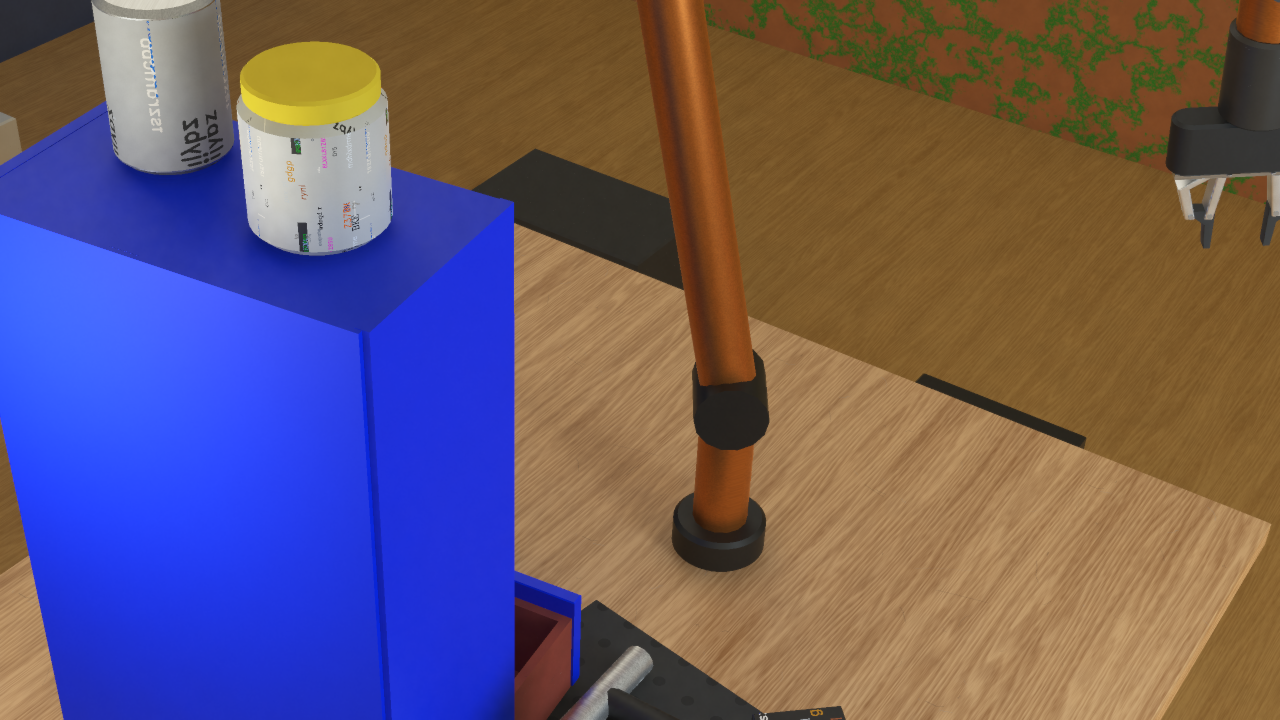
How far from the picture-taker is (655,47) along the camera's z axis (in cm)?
137.0

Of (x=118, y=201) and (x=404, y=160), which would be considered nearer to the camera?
(x=118, y=201)

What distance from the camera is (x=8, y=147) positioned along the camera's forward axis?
145.95 inches

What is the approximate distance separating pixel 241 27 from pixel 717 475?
3387 mm

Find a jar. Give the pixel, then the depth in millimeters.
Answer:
(315, 148), 1001 millimeters

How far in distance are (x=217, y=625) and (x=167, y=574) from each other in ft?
0.153

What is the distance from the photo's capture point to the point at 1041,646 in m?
1.592

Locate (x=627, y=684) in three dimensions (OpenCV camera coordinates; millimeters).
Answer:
(-10, 269, 1506)

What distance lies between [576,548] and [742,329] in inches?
11.29

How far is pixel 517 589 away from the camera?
1.482m

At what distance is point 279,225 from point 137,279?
90mm

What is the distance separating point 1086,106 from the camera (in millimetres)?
4275

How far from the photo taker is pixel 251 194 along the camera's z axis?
3.406 ft

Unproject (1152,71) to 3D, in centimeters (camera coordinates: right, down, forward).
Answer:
(116.9, -65.8, 413.8)

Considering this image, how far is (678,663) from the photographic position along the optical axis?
155.6 centimetres

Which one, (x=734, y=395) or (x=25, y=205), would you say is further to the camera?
(x=734, y=395)

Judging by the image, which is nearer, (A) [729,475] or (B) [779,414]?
(A) [729,475]

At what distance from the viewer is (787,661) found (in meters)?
1.565
